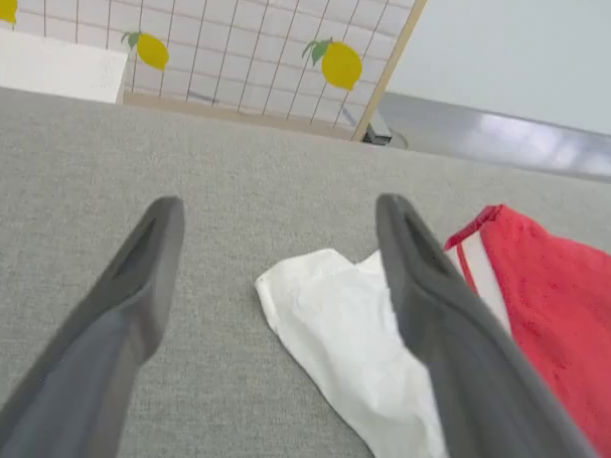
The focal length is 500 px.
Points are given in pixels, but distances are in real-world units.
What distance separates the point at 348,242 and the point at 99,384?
247 mm

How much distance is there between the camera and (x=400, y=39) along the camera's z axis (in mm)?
859

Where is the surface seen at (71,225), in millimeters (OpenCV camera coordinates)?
(-121, -2, 247)

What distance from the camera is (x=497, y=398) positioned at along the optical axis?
0.069 m

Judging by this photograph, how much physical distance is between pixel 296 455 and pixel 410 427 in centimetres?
5.0

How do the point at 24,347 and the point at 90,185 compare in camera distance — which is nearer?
the point at 24,347

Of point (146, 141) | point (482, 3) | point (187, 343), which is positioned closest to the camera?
point (187, 343)

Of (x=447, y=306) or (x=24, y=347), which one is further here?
(x=24, y=347)

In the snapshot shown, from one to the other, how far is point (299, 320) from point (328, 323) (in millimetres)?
15

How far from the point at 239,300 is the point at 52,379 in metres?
0.186

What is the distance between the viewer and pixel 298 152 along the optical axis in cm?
37.4

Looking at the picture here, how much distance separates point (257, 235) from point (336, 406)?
10.4 cm

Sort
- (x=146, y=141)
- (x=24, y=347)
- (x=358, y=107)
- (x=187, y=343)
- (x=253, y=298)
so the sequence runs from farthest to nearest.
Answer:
(x=358, y=107) → (x=146, y=141) → (x=253, y=298) → (x=187, y=343) → (x=24, y=347)

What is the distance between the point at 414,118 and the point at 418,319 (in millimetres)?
1233

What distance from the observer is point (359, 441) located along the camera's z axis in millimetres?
223

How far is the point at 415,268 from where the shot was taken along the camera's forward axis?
0.293ft

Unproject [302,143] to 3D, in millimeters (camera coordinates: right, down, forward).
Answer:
(-2, -69, 385)

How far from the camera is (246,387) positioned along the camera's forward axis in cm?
22.1

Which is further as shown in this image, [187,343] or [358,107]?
[358,107]

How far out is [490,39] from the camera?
111.2 cm

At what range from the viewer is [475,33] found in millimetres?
1093

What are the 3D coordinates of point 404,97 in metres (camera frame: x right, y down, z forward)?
(0.242, -0.326, 1.200)

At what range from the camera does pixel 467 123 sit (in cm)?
132.8
